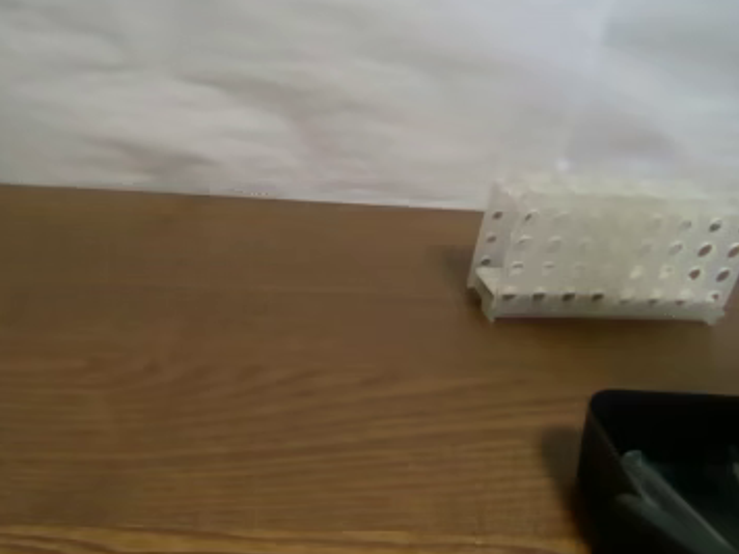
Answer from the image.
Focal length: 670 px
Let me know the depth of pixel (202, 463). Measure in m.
0.327 m
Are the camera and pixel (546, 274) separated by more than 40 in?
nope
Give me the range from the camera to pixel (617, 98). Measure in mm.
636 mm
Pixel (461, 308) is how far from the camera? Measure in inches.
19.9 in
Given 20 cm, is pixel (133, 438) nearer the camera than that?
nope
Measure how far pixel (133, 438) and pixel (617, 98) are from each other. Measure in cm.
51.3 cm
